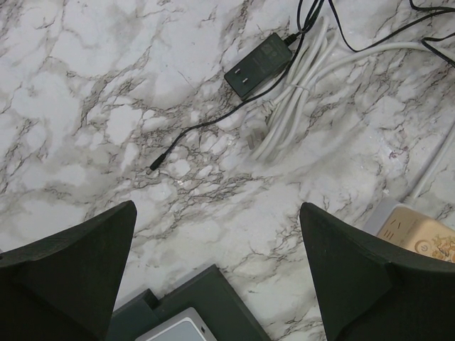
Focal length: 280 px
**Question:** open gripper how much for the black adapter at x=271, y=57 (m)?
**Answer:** 0.035 m

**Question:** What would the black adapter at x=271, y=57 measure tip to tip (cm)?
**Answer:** 7.4 cm

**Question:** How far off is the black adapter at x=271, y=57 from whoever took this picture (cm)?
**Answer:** 30.2 cm

